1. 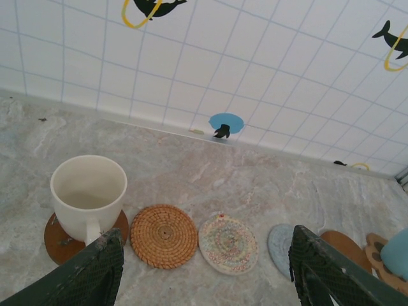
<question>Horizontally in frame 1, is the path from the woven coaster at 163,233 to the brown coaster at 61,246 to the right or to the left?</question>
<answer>left</answer>
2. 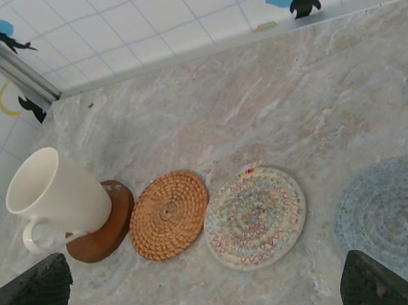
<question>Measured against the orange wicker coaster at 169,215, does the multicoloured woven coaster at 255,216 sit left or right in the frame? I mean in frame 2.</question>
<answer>right</answer>
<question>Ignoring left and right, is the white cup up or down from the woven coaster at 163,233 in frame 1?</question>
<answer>up</answer>
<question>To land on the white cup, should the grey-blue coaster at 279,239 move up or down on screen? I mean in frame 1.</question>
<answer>up</answer>
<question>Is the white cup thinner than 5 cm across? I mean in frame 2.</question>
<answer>no</answer>
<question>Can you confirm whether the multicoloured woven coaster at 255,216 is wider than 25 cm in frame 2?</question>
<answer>no</answer>
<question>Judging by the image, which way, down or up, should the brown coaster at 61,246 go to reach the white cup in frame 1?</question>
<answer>up</answer>
